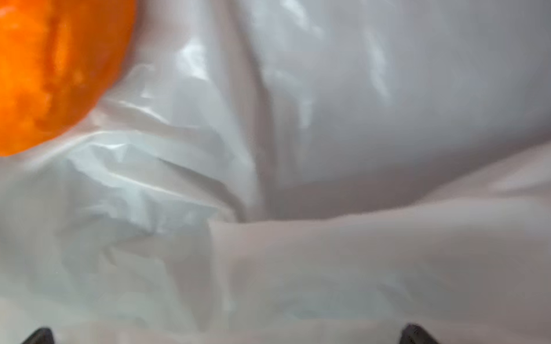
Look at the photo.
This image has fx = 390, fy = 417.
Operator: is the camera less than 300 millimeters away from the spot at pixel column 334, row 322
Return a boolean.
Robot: True
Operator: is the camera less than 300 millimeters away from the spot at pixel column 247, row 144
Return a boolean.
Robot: True
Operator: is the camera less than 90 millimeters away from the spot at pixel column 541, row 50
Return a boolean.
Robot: False
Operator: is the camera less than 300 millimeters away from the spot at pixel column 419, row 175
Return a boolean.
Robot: True
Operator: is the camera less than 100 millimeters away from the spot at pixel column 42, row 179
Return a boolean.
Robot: False
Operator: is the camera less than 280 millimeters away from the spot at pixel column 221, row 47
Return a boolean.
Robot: True
